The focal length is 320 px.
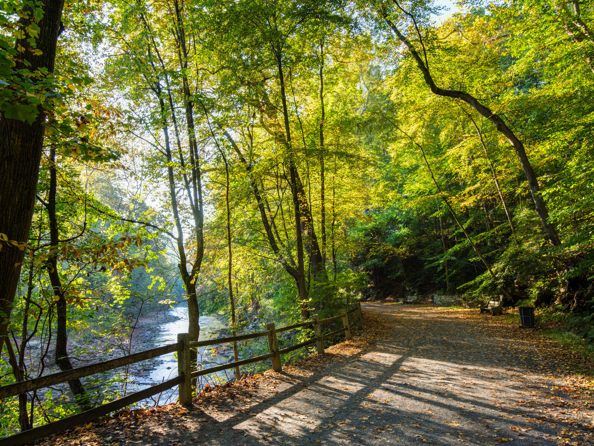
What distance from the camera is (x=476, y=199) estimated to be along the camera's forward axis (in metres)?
15.6

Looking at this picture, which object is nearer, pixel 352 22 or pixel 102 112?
pixel 102 112

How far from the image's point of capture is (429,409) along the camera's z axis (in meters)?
4.62

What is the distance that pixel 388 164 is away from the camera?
25.5m

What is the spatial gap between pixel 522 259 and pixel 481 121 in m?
7.47

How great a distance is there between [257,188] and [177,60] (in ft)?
16.4

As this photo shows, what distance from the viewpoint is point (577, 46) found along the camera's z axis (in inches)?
333

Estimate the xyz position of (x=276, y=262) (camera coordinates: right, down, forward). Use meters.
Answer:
(-0.81, 1.60, 13.04)

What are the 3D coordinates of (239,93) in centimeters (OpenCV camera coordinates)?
(-172, -387, 969)

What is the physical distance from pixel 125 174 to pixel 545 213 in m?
12.8

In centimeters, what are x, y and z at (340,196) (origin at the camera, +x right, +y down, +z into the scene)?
(196, -119, 1475)

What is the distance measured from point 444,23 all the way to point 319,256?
40.1 feet

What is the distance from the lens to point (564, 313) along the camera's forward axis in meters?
10.2

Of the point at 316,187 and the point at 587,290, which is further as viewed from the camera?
the point at 316,187

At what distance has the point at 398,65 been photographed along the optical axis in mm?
13202

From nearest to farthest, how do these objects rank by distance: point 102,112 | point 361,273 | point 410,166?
point 102,112 → point 361,273 → point 410,166

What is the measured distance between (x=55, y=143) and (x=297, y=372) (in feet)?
20.0

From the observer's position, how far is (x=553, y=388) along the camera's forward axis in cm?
523

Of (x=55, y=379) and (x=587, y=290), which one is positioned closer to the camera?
(x=55, y=379)

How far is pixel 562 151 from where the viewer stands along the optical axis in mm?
10557

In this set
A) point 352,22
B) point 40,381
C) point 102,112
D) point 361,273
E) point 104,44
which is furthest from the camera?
point 361,273

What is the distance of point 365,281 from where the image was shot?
16.4 metres

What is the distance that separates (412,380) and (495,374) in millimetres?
1635
